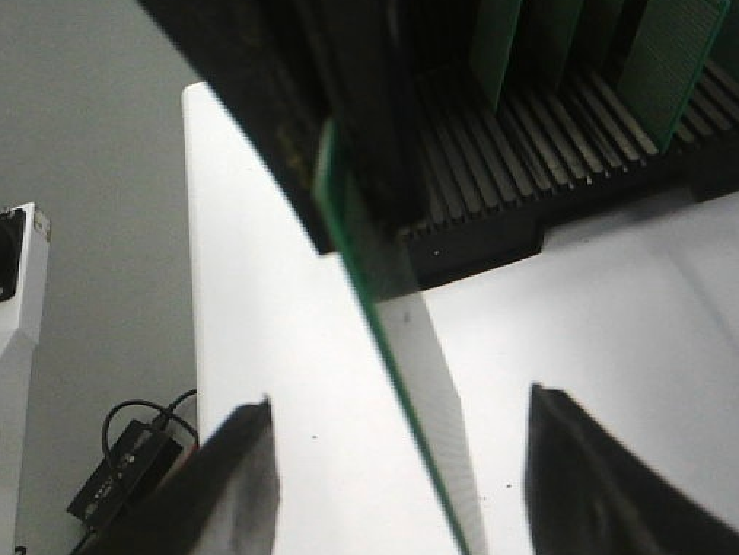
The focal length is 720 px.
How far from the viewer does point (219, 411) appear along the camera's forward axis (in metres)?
0.376

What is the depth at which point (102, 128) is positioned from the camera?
187.5cm

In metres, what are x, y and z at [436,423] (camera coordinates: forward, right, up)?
(0.113, 0.010, -0.023)

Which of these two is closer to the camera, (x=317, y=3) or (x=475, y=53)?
(x=317, y=3)

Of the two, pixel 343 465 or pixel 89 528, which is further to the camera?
pixel 89 528

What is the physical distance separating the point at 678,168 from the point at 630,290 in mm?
68

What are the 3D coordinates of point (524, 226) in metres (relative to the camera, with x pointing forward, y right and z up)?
(0.374, 0.081, 0.027)

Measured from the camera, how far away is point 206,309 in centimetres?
41.9

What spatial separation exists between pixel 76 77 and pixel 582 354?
6.674 ft

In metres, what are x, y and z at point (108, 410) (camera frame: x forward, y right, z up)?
(1.349, -0.479, -0.243)

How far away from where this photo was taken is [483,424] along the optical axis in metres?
0.336

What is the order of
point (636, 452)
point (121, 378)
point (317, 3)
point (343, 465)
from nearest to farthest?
point (317, 3), point (636, 452), point (343, 465), point (121, 378)

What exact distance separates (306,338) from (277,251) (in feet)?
0.226

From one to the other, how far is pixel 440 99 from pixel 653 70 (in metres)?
0.128

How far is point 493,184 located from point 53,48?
2.163 m

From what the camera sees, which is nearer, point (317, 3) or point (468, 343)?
point (317, 3)

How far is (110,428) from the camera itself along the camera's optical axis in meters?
1.326

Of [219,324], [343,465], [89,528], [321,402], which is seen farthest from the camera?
[89,528]

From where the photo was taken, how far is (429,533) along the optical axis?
1.029 ft

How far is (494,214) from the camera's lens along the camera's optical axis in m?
0.365

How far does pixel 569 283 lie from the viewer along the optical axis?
1.207ft

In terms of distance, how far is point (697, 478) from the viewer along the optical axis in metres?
0.298

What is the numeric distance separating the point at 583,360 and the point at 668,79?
0.474ft
